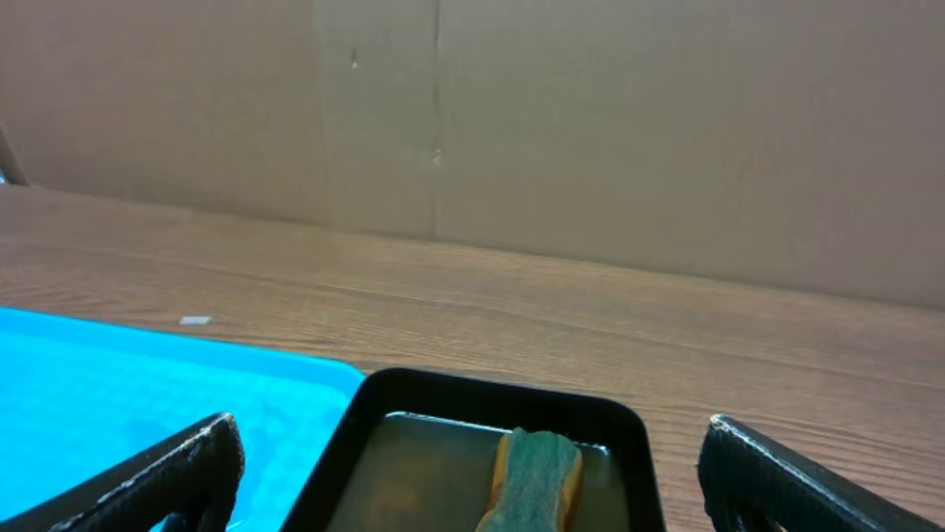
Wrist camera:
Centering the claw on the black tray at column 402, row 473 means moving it 43 mm to the left and 177 mm down.
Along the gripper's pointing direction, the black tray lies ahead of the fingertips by 149 mm.
